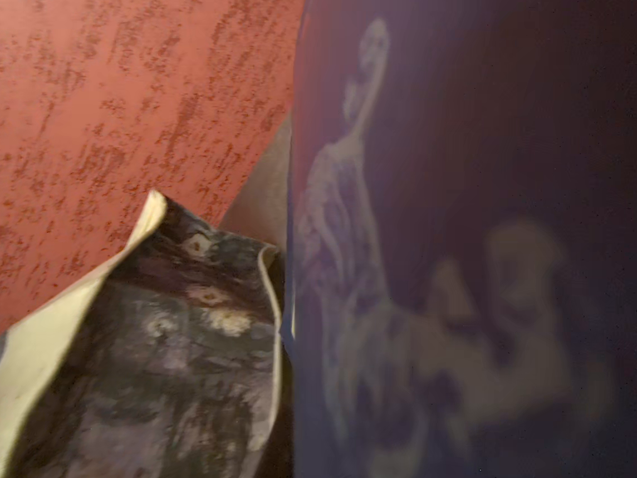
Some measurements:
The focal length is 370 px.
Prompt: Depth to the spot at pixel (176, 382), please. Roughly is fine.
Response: 0.26 meters

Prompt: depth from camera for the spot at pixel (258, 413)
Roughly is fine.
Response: 0.25 meters

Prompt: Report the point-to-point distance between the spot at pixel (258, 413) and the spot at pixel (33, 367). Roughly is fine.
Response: 0.14 meters

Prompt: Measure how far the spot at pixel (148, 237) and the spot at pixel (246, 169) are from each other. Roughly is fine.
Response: 0.30 meters

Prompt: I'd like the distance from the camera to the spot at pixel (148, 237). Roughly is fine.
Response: 0.35 meters

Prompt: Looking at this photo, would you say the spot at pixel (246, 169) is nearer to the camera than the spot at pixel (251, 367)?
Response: No

